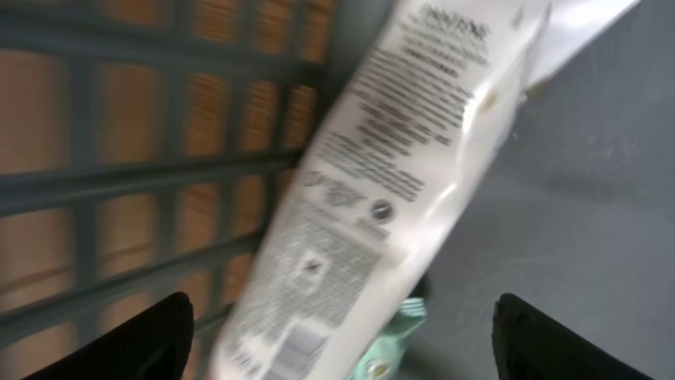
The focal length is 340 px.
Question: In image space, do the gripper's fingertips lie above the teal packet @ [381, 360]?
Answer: Yep

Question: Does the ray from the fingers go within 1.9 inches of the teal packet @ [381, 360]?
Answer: Nope

